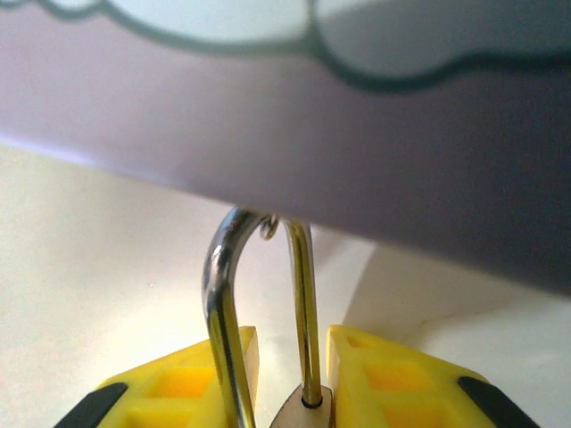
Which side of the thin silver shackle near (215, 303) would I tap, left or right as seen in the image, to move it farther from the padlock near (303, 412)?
Right.

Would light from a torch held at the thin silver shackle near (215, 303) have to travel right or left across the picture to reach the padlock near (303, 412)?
Right.

